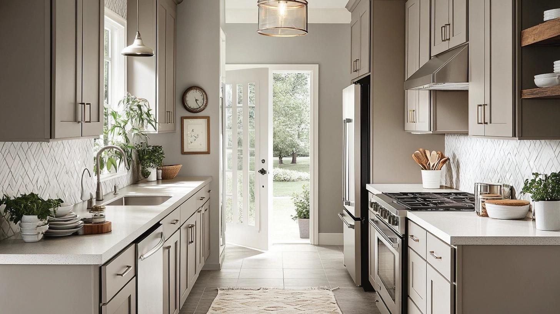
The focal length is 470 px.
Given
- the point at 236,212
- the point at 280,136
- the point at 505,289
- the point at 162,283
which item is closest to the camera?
the point at 505,289

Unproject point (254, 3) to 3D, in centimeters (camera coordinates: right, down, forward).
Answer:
(-31, -187, 573)

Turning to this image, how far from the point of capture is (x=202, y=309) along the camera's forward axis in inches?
149

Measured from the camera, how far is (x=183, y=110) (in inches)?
193

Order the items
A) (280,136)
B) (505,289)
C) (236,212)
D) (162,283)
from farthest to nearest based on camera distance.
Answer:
1. (280,136)
2. (236,212)
3. (162,283)
4. (505,289)

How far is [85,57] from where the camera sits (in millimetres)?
2479

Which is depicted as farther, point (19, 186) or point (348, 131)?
point (348, 131)

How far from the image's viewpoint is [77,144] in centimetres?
321

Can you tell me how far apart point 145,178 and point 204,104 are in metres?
0.96

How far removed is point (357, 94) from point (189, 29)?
6.35 ft

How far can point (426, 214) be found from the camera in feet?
9.30

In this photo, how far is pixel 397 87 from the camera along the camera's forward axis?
4.21m

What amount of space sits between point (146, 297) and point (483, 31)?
2386mm

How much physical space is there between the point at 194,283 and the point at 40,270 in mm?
2300

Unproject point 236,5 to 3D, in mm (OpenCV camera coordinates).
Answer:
(-535, -1868, 5824)

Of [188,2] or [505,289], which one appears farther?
[188,2]

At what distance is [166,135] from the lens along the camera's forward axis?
16.2 ft

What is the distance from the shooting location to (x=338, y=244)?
6102 millimetres

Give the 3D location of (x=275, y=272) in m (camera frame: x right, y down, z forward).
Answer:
(-0.05, 1.19, 4.83)

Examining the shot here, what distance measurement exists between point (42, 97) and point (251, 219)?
12.9 ft

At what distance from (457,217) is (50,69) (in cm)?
225

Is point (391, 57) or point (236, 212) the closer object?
point (391, 57)

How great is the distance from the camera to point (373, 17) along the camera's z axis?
164 inches
